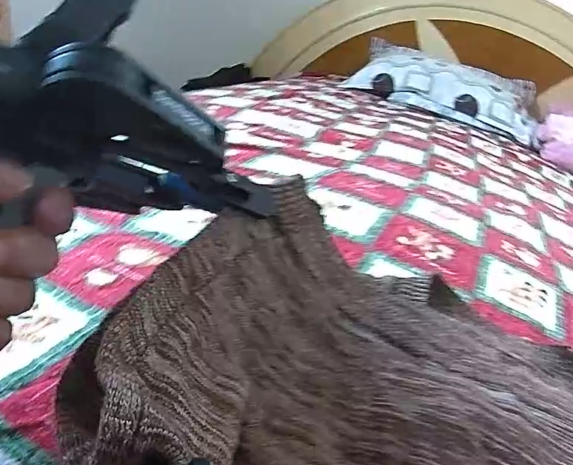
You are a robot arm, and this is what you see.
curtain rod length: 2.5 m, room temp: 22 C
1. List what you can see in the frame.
A hand-held black gripper, a brown knit garment, a bed with a red, white and green checked cover, a pillow, something pink, a headboard and a wall.
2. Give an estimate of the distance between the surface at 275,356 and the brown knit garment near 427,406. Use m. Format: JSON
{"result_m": 0.075}
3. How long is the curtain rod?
The curtain rod is 2.5 m long.
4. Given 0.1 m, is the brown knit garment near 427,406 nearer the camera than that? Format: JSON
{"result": false}
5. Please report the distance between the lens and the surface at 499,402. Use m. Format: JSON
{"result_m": 0.204}
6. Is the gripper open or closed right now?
The gripper looks closed, pinching some fabric.
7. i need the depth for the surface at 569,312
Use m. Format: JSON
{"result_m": 0.372}
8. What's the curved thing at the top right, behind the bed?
A wooden headboard
